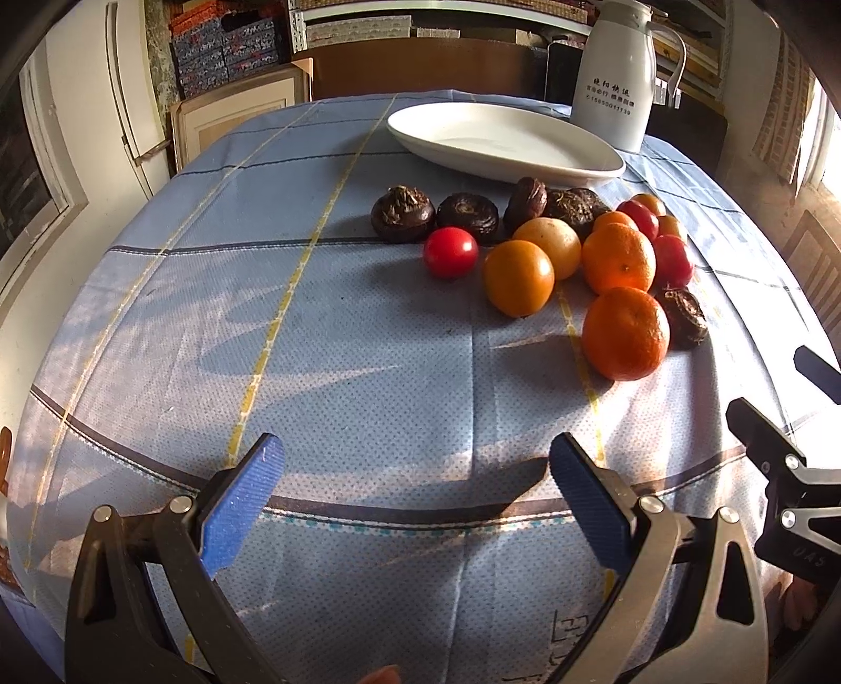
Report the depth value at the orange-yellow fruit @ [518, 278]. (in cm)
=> 14.3 centimeters.
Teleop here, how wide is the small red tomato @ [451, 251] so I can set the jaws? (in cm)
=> I'd estimate 3.1 centimeters.
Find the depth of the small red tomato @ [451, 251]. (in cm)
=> Looks like 16.3 centimeters.
